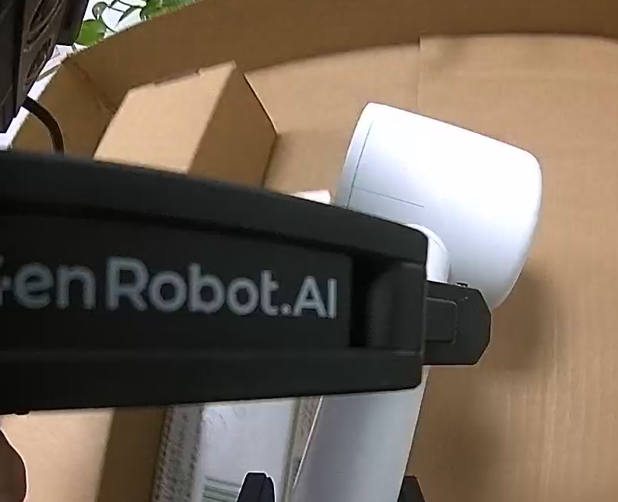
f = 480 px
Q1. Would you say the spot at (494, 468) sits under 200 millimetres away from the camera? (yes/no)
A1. yes

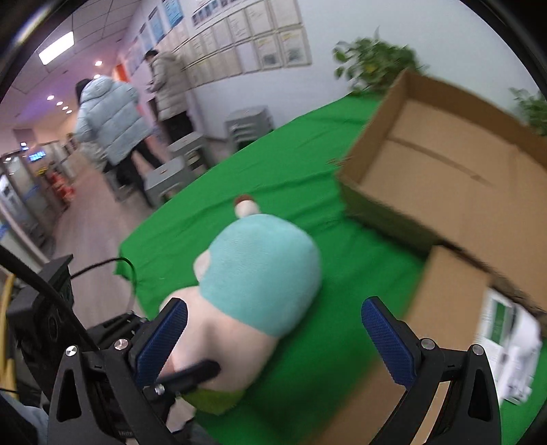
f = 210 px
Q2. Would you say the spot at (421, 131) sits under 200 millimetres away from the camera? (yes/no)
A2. no

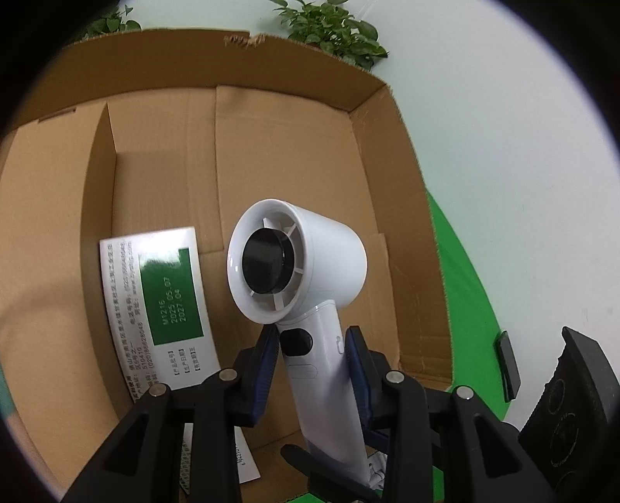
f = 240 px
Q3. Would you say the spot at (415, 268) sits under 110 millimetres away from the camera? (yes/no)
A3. no

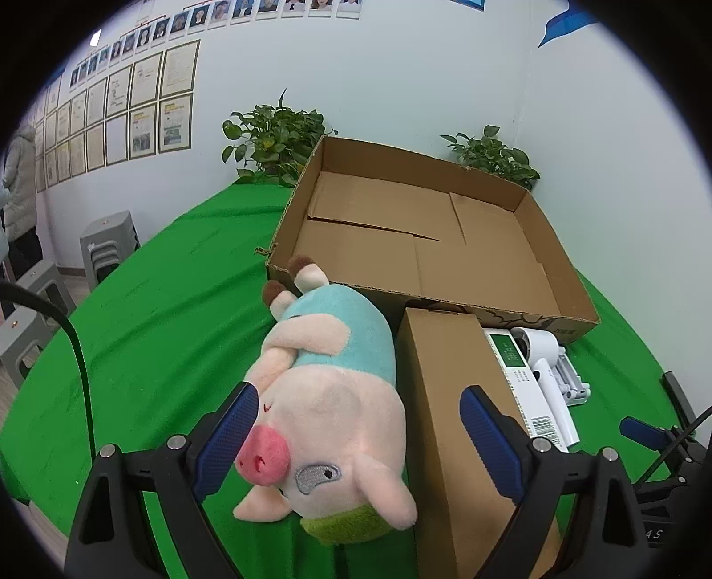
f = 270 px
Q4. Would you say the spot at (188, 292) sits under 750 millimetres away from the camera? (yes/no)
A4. yes

